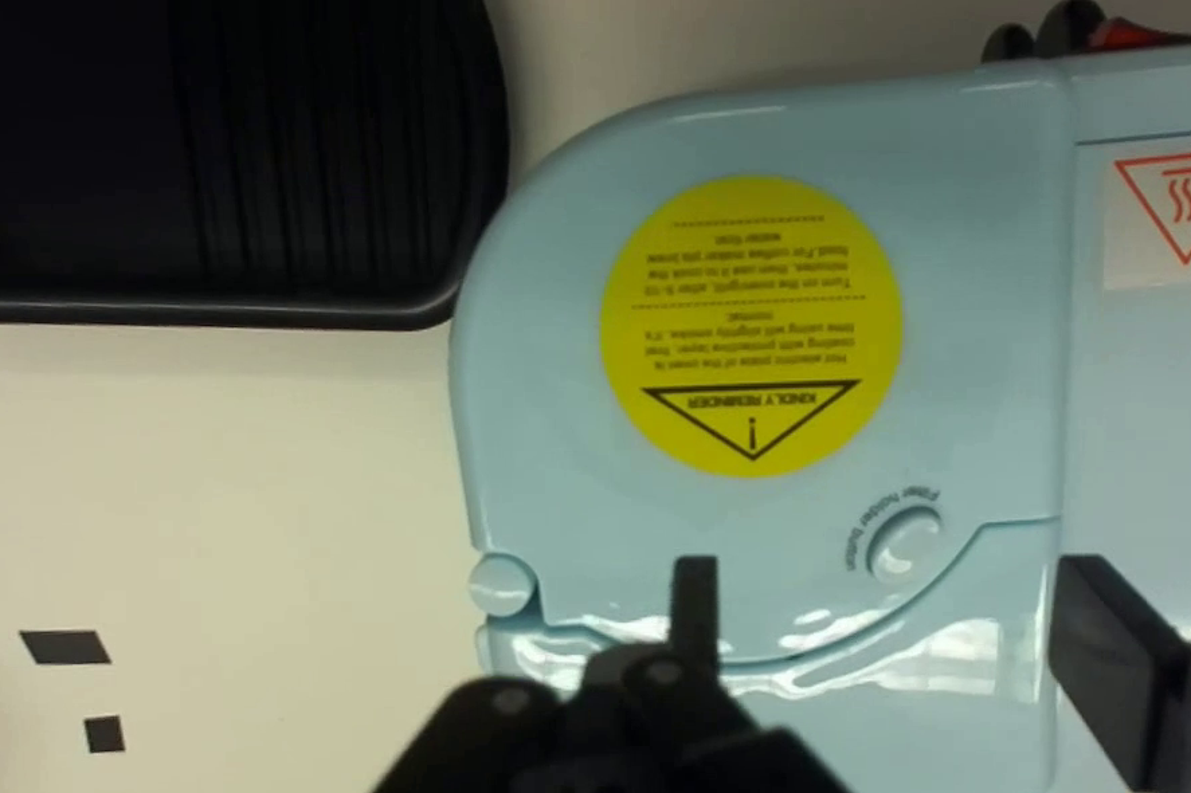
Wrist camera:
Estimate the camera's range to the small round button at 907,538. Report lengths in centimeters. Around 22.7 cm.
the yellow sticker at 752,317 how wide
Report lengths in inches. Roughly 2.6 in.
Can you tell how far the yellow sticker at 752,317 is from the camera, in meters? I'd say 0.213 m.
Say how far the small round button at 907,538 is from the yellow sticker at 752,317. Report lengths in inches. About 2.4 in.
